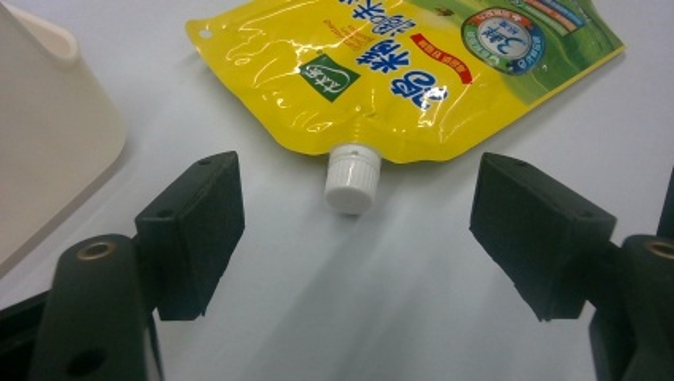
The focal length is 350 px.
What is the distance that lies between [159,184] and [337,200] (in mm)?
84

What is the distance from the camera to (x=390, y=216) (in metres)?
0.144

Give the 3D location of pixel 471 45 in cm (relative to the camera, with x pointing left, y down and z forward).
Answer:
(-6.6, -7.2, 17.0)

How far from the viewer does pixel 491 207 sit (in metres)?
0.096

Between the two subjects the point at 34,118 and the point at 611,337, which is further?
the point at 34,118

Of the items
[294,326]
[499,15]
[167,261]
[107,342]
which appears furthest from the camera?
[499,15]

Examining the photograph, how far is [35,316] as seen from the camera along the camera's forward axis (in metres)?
0.063

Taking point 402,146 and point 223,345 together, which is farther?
point 402,146

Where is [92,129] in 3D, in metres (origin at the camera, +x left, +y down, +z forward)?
(0.096, -0.024, 0.135)

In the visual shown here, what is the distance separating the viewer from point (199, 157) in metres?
0.165

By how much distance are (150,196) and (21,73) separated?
0.209 ft

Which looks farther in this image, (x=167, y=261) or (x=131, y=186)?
(x=131, y=186)

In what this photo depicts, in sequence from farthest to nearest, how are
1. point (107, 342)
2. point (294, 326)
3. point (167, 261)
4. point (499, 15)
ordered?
point (499, 15), point (294, 326), point (167, 261), point (107, 342)

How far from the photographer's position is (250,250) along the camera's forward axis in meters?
0.139

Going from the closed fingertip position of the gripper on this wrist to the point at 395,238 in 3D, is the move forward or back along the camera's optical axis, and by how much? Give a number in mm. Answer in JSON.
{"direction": "forward", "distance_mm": 31}

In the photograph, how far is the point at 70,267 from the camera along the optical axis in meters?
0.064

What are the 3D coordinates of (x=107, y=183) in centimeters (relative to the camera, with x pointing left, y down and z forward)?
(10.5, -0.3, 15.7)

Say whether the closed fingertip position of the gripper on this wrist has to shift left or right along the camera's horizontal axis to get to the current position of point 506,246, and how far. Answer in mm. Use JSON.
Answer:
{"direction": "right", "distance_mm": 40}

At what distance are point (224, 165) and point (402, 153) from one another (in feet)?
0.260

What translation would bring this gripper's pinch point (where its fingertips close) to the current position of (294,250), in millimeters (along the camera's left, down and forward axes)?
(22, 28, 30)

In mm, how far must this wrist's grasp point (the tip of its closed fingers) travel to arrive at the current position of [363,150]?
34

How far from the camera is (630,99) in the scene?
0.581 feet

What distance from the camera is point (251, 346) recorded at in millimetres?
119

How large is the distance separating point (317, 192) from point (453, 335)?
0.077 m

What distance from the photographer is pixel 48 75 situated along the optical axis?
0.369ft

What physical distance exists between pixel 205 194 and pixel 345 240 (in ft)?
0.229

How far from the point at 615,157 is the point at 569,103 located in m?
0.036
